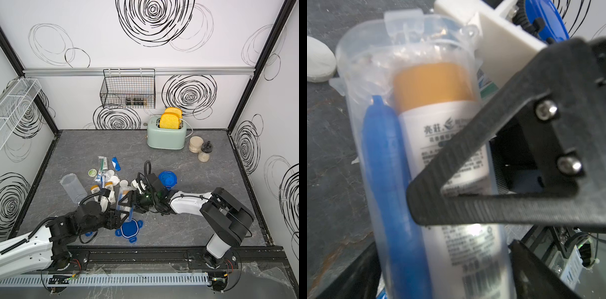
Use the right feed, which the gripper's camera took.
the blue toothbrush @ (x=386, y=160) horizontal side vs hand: left
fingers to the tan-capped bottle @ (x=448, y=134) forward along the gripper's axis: 0.8 cm
